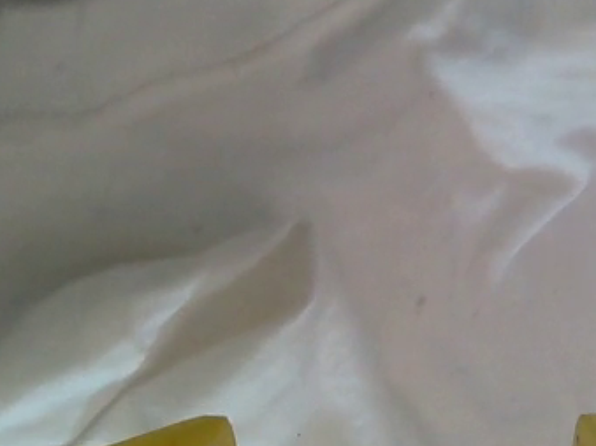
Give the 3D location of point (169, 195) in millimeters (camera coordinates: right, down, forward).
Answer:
(-30, -7, 172)

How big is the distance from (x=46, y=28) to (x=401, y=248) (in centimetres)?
11.6

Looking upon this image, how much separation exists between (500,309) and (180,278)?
13.2cm

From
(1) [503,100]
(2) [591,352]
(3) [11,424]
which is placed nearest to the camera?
(3) [11,424]

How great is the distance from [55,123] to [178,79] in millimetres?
28

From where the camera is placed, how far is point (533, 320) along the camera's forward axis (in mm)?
257

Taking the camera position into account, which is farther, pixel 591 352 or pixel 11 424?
pixel 591 352

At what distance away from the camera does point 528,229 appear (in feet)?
0.77

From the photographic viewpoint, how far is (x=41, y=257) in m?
0.17

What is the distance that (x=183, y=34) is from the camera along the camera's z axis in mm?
158

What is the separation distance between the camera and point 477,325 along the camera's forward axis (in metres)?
0.24

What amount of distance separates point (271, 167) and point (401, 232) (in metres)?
0.05

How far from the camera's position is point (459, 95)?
0.20m

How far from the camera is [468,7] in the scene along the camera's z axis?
0.605ft

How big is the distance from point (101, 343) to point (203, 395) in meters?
0.04

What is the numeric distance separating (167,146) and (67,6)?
38mm

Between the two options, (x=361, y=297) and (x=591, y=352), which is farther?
(x=591, y=352)

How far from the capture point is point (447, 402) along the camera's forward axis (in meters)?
0.25

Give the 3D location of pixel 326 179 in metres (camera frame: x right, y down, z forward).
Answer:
(0.008, -0.012, 0.190)

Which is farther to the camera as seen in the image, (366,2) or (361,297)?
(361,297)

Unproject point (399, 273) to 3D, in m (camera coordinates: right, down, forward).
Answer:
(0.032, 0.016, 0.216)

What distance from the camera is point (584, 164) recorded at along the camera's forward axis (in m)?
0.23

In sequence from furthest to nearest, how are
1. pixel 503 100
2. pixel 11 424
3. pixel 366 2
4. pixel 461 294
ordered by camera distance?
pixel 461 294, pixel 503 100, pixel 366 2, pixel 11 424
